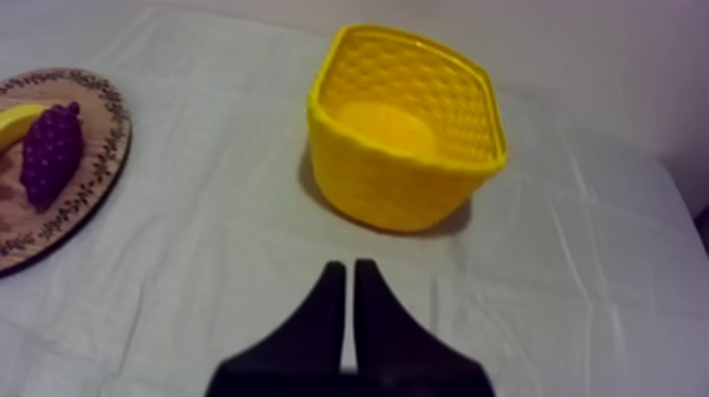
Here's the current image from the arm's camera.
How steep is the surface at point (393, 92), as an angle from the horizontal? approximately 81 degrees
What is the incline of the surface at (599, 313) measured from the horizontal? approximately 0 degrees
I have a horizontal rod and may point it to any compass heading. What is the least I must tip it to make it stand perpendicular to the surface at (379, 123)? approximately 86 degrees
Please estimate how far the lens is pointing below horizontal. approximately 48 degrees
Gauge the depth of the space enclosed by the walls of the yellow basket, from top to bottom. approximately 10.5 centimeters
